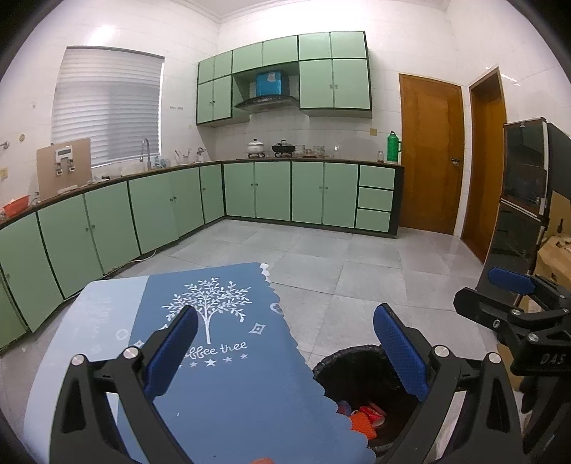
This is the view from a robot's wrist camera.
Tell me how far into the scene the surface at (334, 139) sits, measured from the camera. Give it in feet.
Answer: 7.9 feet
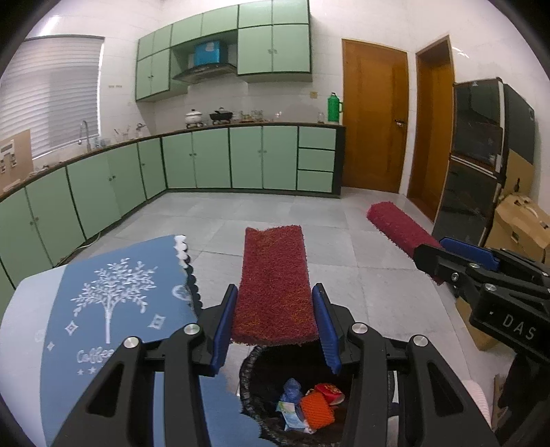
Tell me how far into the scene the surface at (274, 199) sits, measured from the camera. Give it in feet.
Answer: 6.8 feet
